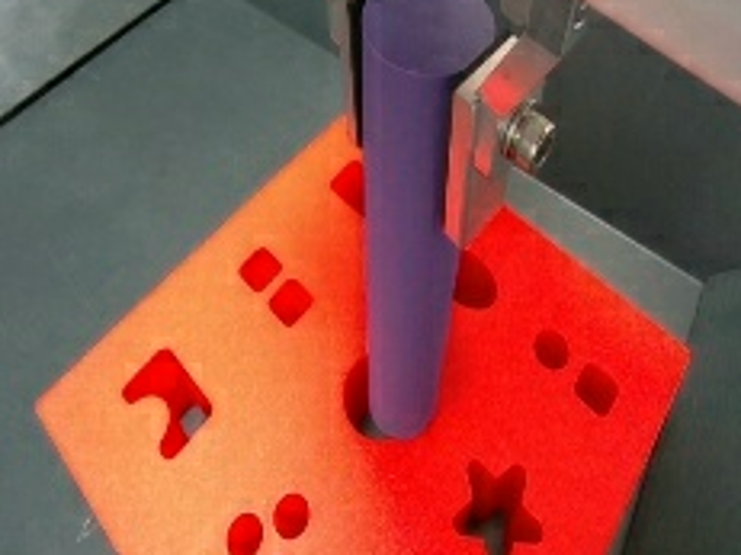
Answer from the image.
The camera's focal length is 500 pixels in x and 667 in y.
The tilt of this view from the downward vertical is 36°.
